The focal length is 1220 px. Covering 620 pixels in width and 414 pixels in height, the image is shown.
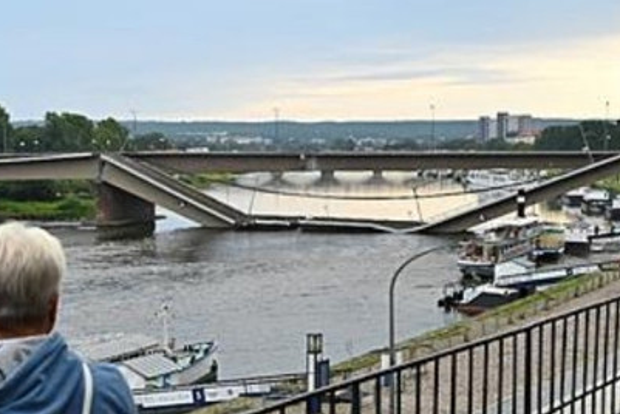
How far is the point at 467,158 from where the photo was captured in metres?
78.4

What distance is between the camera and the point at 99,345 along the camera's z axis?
3627 centimetres

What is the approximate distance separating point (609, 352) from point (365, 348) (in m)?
31.7

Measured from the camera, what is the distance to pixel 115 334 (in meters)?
40.8

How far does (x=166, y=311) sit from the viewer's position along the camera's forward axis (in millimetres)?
41773

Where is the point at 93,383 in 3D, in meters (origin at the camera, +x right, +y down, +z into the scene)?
(-0.50, 0.41, 2.78)

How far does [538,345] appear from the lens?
289 inches

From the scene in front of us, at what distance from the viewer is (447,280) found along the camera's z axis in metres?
63.0

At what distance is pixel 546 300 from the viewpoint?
4557 cm

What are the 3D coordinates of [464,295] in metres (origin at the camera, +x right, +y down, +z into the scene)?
(6.69, 3.88, 53.31)

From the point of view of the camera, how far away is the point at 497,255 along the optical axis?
67370mm

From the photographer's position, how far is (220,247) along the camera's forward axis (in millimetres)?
73054

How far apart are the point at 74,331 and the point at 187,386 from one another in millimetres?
11352

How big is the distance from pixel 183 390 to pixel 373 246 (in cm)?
4475

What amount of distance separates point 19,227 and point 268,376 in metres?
33.8

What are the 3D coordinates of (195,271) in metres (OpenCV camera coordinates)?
(-5.75, 3.22, 61.01)
